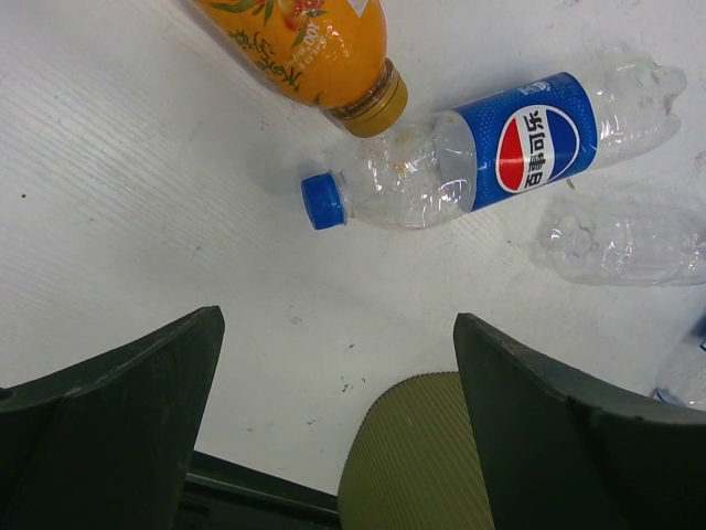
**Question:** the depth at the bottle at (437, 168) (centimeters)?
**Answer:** 23.5 centimeters

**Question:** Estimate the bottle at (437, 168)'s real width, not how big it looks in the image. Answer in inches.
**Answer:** 2.3 inches

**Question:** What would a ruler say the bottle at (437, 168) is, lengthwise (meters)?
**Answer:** 0.226 meters

